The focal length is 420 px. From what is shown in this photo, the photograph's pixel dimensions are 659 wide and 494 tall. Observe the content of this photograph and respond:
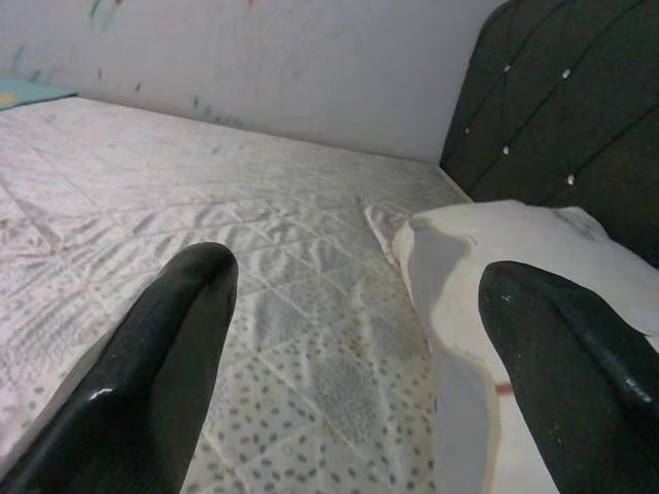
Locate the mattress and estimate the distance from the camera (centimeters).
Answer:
(205, 205), 79.3 centimeters

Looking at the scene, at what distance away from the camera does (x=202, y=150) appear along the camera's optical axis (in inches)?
43.14

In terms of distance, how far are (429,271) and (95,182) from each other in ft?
2.11

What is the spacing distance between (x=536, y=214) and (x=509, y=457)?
0.40 meters

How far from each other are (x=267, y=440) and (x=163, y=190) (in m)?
0.59

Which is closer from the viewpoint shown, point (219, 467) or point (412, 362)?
point (219, 467)

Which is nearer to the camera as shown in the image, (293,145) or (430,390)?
(430,390)

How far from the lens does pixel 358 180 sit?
3.782 feet

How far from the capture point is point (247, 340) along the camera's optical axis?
1.589 feet

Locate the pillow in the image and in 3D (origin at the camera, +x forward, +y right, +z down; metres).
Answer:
(493,267), at (0.104, 0.039, 0.005)

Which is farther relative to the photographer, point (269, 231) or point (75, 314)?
point (269, 231)

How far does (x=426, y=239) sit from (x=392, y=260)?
15.5 centimetres

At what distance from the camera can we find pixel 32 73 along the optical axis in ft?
4.39

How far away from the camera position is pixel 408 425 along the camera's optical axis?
0.43 metres

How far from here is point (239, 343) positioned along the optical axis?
0.48 meters

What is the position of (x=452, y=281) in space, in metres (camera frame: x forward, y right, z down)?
(0.480, 0.132, 0.041)

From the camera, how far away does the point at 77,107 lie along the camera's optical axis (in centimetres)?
122.6

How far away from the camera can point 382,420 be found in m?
0.43

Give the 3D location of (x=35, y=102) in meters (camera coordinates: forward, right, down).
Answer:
(1.178, -0.854, -0.405)
